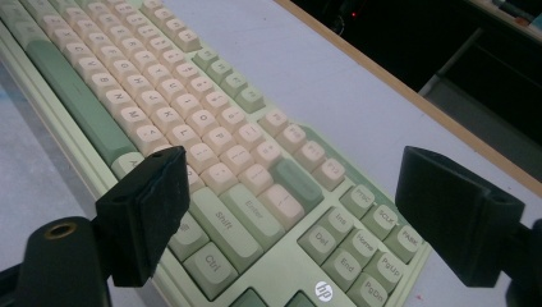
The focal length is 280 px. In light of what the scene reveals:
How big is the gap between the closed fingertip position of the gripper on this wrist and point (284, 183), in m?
0.069

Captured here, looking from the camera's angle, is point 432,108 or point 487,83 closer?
point 432,108

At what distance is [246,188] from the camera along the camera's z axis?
6.63 inches

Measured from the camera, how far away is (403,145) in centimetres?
31.8

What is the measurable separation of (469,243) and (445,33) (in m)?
1.683

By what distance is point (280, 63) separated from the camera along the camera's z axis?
346 millimetres

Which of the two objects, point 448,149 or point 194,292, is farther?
point 448,149

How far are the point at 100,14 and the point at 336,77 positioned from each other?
0.272 metres

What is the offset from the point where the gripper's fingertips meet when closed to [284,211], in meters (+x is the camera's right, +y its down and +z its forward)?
(0.000, 0.028, 0.054)

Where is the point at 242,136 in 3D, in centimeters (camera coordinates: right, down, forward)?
(-1.9, -1.2, 19.2)

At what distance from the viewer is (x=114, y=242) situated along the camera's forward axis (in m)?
0.065

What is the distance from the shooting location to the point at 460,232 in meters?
0.072

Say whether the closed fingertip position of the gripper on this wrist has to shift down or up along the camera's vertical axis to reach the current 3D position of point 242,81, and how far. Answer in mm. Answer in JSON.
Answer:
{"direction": "up", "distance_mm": 65}

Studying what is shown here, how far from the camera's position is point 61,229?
0.064 m

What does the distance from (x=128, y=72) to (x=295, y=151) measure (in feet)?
0.442

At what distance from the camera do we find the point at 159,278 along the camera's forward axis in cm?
13.4

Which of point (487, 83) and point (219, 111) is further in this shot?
point (487, 83)

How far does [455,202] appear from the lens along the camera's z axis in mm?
74

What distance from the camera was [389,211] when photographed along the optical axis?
0.595 ft

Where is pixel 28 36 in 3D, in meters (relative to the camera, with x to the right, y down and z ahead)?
(-0.169, -0.082, 0.193)

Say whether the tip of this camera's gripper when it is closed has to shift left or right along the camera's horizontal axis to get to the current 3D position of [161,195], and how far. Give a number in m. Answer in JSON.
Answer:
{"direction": "left", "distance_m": 0.039}

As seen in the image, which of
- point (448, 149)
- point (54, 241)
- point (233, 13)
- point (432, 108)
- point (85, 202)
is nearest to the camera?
point (54, 241)

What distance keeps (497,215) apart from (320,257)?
0.106m

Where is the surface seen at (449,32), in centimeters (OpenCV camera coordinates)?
(89.3, -60.2, 137.5)

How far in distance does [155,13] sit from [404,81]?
1.655 meters

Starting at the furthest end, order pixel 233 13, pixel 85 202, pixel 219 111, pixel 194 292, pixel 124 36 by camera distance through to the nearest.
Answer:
pixel 233 13 > pixel 124 36 > pixel 219 111 > pixel 85 202 > pixel 194 292

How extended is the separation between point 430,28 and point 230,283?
1.722 metres
